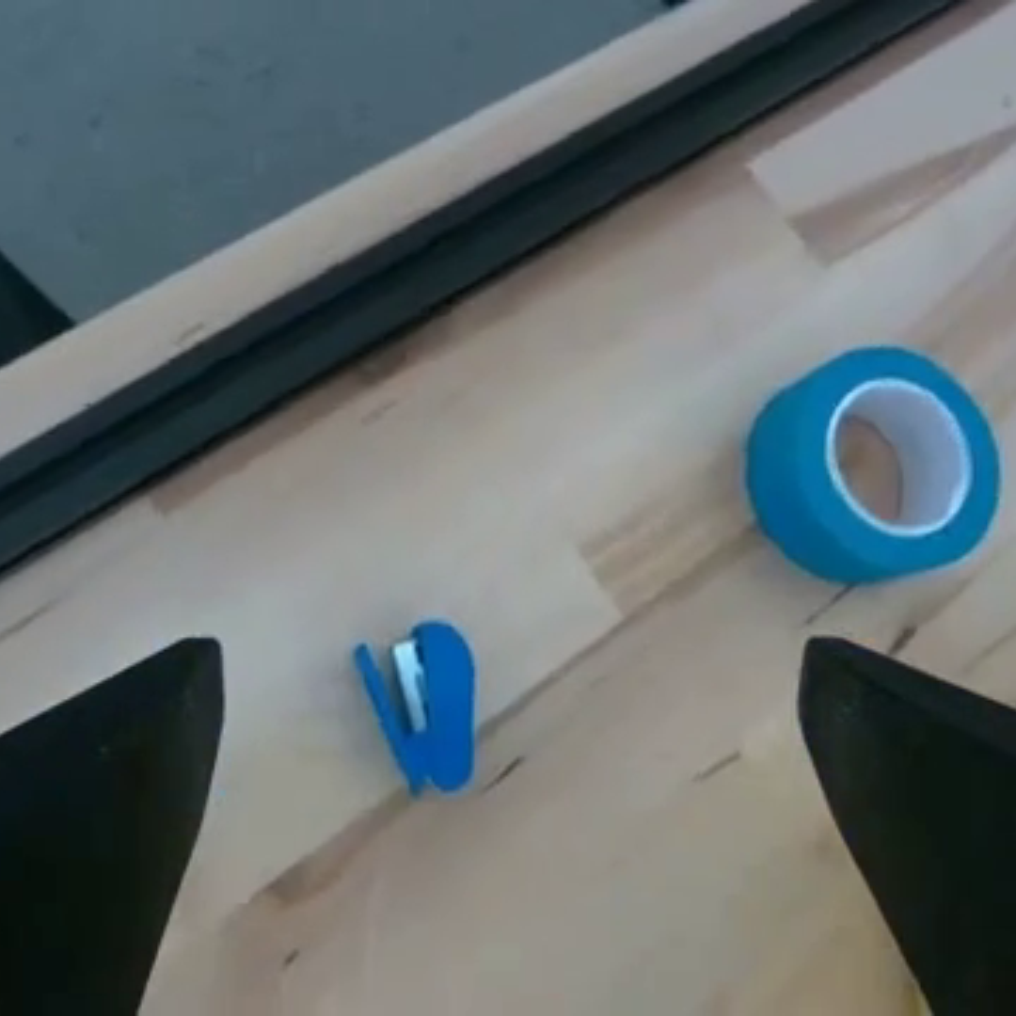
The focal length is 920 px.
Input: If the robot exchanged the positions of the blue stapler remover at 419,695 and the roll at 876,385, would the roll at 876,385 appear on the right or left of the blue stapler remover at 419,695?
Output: left
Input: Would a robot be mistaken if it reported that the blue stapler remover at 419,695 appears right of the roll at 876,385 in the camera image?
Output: yes
